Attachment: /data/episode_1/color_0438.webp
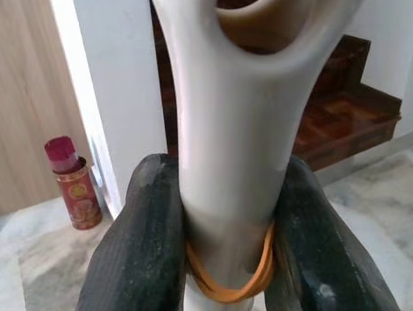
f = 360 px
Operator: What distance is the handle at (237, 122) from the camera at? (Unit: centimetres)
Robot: 5.8 cm.
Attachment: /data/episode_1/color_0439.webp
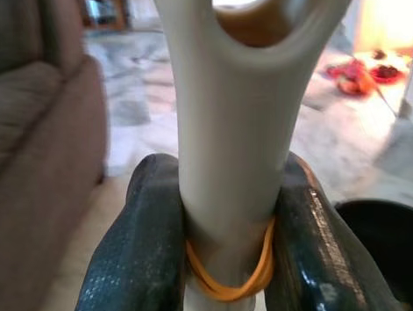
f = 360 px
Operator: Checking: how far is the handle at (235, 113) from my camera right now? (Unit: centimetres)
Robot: 5.8 cm.
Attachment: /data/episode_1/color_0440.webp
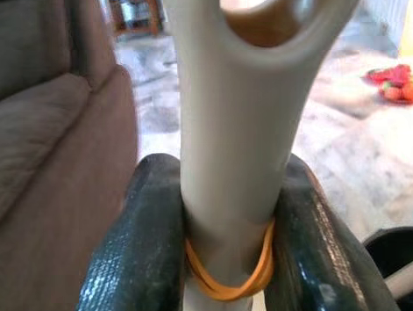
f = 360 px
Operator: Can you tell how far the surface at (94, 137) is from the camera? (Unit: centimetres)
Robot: 87.1 cm.
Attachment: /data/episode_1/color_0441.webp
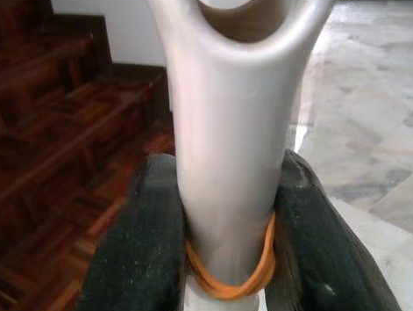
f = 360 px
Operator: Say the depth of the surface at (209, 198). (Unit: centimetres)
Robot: 6.7 cm.
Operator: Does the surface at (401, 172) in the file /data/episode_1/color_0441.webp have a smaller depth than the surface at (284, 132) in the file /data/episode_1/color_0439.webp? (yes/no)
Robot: No.
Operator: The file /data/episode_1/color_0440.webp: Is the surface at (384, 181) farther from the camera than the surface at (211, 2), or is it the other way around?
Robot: The surface at (384, 181).
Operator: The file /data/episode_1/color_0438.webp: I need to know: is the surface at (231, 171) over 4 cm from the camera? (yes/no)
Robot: Yes.
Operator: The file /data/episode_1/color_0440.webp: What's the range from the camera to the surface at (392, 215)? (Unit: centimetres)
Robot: 110.6 cm.
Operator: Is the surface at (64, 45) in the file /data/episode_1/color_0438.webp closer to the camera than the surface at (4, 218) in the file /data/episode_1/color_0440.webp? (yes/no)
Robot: No.
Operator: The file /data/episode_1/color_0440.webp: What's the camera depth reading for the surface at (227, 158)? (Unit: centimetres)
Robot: 6.6 cm.
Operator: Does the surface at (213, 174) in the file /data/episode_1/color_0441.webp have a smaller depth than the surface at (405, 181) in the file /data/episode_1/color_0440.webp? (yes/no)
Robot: Yes.
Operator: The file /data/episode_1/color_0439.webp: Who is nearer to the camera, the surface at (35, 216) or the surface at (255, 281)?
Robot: The surface at (255, 281).
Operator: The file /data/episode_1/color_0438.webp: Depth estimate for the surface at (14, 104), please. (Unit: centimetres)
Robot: 108.9 cm.
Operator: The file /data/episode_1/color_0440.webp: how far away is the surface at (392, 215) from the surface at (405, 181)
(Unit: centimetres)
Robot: 17.8 cm.
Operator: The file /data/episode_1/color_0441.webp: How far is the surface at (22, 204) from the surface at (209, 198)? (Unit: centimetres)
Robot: 89.8 cm.
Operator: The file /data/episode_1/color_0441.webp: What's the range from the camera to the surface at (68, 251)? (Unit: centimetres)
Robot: 84.3 cm.
